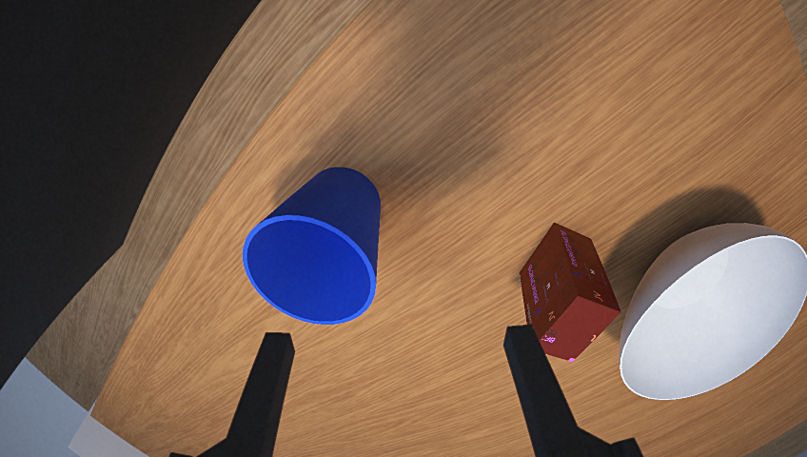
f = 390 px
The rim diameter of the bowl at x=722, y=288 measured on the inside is 18 cm.
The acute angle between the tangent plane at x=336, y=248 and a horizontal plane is 82°.
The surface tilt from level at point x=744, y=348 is 69°.
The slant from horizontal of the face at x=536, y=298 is 90°.
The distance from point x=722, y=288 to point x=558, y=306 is 21 cm.
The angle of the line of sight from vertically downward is 34°.
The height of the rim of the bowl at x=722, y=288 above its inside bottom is 7 cm.
